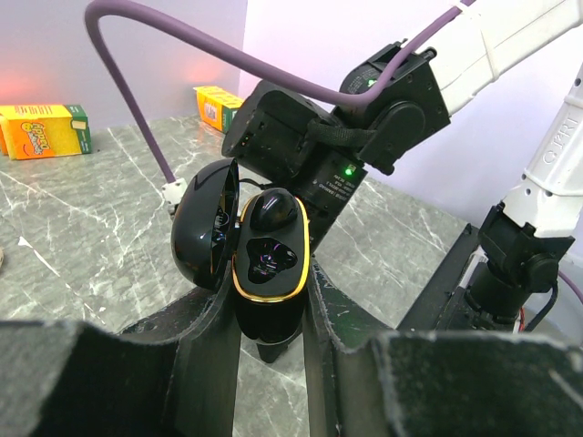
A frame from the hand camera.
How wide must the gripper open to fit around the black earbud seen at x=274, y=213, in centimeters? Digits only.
1.5

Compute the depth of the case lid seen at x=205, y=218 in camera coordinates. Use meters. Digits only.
0.098

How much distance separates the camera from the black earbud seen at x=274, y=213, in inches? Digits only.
4.7

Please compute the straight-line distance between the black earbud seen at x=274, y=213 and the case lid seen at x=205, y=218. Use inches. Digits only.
1.1

